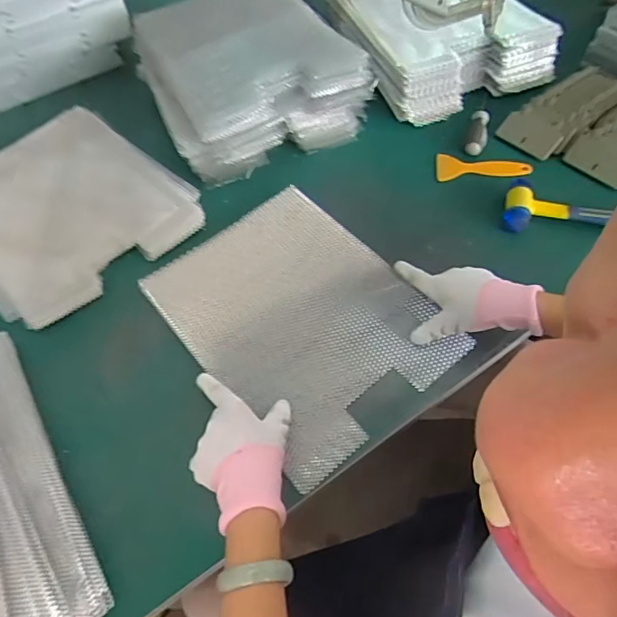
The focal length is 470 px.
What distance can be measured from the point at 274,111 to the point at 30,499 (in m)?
0.543

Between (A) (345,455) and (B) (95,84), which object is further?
(B) (95,84)

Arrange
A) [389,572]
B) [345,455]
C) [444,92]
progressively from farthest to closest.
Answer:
[444,92] > [389,572] > [345,455]

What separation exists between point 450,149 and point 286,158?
0.245 m

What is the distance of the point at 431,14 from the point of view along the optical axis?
384 mm

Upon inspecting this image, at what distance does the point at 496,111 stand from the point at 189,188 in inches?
18.74

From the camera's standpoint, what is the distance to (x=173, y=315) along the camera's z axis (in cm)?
56.5

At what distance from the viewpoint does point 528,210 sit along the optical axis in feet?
1.938

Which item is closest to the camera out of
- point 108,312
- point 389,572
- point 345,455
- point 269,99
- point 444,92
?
point 345,455

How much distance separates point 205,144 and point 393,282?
1.035 feet

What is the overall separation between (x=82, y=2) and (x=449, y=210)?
720 millimetres

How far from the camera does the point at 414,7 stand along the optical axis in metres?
0.374

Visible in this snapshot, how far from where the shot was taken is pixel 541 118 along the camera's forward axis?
26.61 inches

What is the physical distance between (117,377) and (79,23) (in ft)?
2.209

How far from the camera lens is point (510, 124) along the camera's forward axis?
0.688 metres

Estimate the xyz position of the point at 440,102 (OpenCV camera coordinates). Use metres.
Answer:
(0.205, -0.318, 0.726)

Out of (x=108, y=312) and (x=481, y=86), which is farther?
(x=481, y=86)

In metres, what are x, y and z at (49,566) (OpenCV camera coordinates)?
(-0.217, 0.216, 0.394)

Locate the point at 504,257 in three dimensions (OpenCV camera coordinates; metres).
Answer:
(0.254, -0.066, 0.611)

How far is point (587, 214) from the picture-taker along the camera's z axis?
1.919 feet

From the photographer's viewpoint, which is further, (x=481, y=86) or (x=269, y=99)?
(x=481, y=86)

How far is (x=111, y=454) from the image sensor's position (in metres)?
0.509

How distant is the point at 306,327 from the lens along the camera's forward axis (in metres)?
0.551
